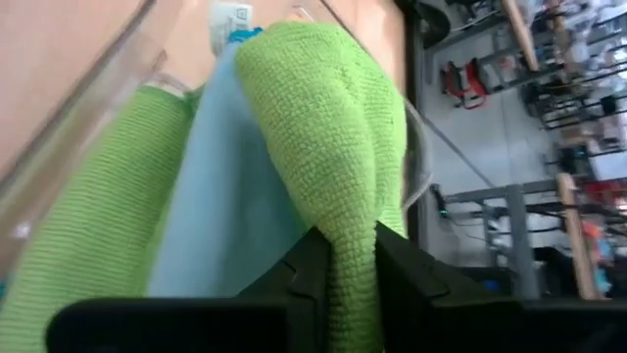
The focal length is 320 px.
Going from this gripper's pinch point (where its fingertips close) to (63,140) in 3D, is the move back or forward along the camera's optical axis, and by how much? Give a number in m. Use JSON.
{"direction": "forward", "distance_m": 0.042}

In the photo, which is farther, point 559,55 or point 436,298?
point 559,55

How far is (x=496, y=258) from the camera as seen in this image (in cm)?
240.1

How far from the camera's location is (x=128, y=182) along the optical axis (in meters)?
0.126

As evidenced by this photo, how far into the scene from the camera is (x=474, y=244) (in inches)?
111.18

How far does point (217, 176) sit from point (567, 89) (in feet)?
15.692

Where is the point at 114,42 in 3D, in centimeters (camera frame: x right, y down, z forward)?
(-11.2, -7.6, 17.6)

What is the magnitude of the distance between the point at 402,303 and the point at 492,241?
2.828 m

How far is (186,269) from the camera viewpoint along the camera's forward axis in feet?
0.354

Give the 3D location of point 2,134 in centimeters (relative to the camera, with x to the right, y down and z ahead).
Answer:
(-13.5, -1.9, 13.6)

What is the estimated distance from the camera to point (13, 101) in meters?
0.141

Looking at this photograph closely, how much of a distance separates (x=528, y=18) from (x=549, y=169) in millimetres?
2716

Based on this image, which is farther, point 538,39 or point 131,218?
point 538,39

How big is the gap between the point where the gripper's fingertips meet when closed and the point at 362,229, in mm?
25

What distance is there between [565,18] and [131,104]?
378.4cm

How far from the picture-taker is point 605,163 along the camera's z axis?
3436 millimetres

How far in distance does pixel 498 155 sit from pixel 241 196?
173.52 inches

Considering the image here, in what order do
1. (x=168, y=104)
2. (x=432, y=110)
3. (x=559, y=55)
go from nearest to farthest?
1. (x=168, y=104)
2. (x=432, y=110)
3. (x=559, y=55)

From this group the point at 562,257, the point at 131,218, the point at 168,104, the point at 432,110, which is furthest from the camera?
the point at 432,110

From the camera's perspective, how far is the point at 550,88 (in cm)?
384.1

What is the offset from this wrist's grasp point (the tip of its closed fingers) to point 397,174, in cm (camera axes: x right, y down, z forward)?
(1.8, -2.0, 0.1)

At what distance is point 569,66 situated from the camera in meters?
2.987

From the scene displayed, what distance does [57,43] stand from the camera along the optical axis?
0.156 m

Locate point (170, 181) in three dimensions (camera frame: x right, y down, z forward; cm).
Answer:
(-6.1, 0.2, 13.4)

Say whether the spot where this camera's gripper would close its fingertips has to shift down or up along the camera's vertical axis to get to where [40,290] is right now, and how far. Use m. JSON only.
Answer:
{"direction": "down", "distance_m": 0.018}

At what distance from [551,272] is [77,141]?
266.9cm

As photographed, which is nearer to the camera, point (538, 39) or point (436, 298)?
point (436, 298)
